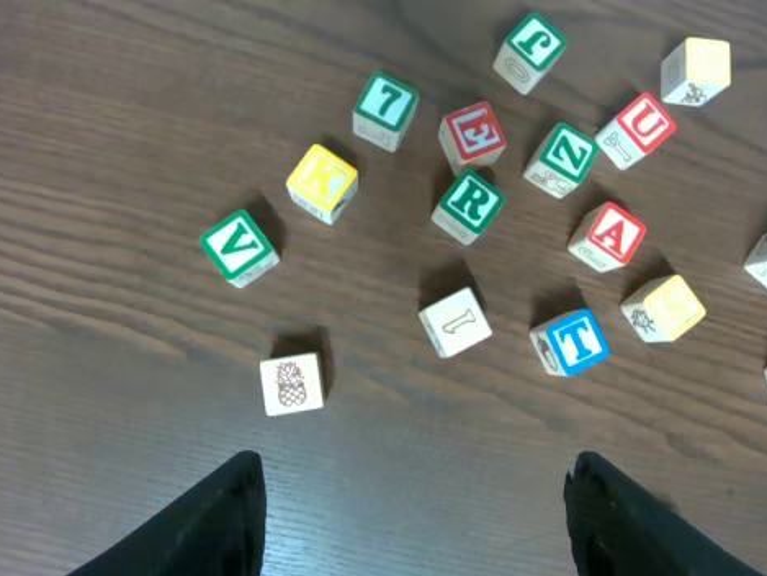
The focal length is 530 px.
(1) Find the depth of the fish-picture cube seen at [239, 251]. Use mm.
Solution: 290 millimetres
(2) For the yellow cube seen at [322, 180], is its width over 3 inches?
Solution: no
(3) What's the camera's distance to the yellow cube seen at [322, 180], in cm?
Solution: 29.9 centimetres
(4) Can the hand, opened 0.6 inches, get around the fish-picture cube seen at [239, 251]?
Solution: no
